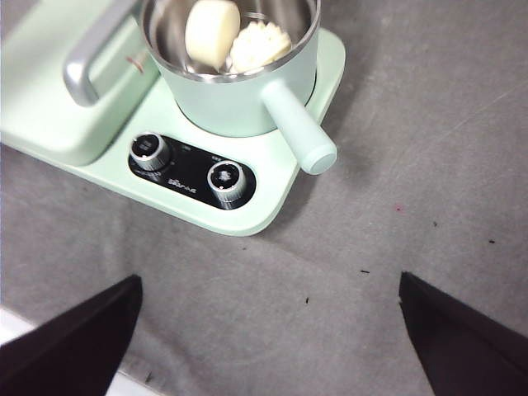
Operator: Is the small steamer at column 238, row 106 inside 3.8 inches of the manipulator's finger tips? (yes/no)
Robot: no
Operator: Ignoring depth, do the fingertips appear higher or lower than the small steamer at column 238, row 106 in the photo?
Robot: lower
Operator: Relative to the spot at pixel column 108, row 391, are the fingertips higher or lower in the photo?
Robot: higher
